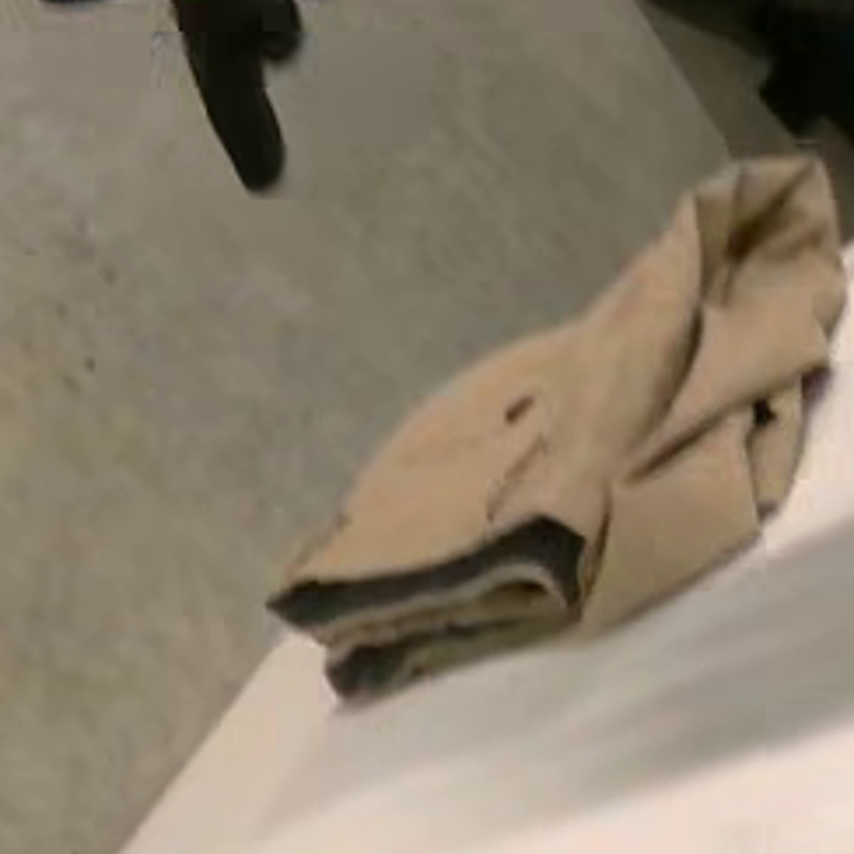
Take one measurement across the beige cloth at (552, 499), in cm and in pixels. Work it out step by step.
Actual span ≈ 26.8 cm
Opposite edges: (330, 675), (841, 272)
Span in pixels = √((841 - 330)² + (675 - 272)²) = 651 px
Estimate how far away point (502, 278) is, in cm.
118.5
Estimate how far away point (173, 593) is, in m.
0.842
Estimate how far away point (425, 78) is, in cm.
124.8
